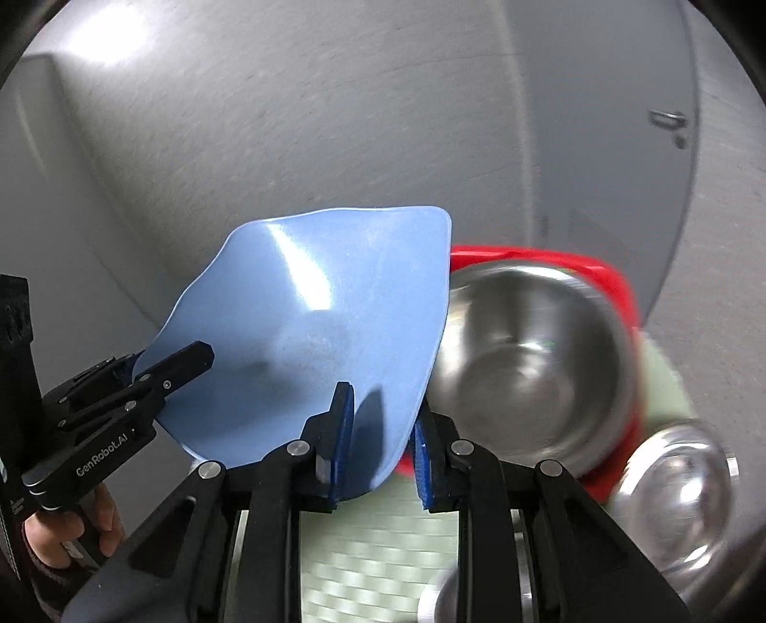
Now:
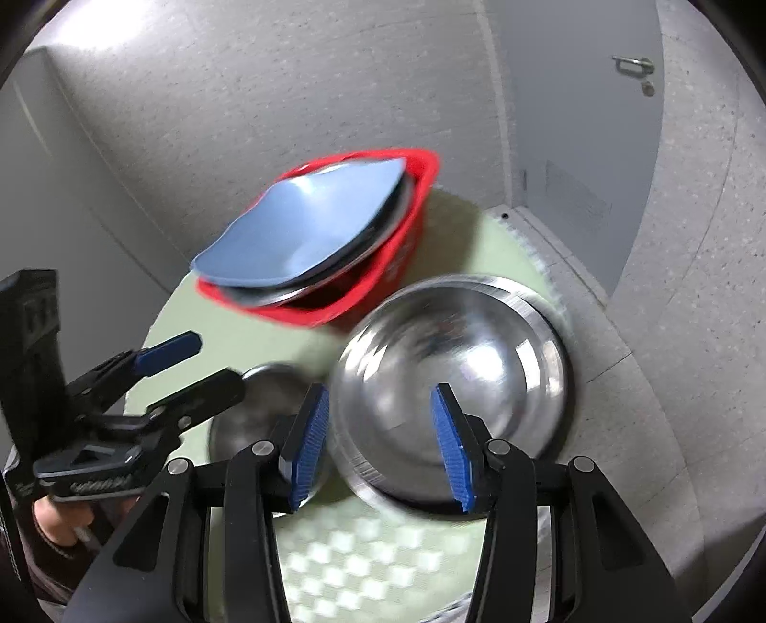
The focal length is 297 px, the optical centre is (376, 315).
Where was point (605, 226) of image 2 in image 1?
[631, 272]
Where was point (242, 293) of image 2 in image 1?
moved
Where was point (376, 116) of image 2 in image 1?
[407, 162]
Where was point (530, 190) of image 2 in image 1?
[551, 236]
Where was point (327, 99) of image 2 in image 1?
[358, 142]
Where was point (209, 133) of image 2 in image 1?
[228, 173]
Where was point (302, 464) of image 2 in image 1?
on the gripper
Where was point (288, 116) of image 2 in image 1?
[316, 158]
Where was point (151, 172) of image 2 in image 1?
[161, 212]
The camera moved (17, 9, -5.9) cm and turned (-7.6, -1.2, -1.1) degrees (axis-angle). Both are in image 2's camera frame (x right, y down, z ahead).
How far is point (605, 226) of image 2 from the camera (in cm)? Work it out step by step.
In image 1: (631, 272)
Lens distortion: too large to triangulate
Depth by eye ~ 91.8 cm
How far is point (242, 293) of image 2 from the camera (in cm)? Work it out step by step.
In image 1: it moved, so can't triangulate
Depth by eye ~ 21.4 cm
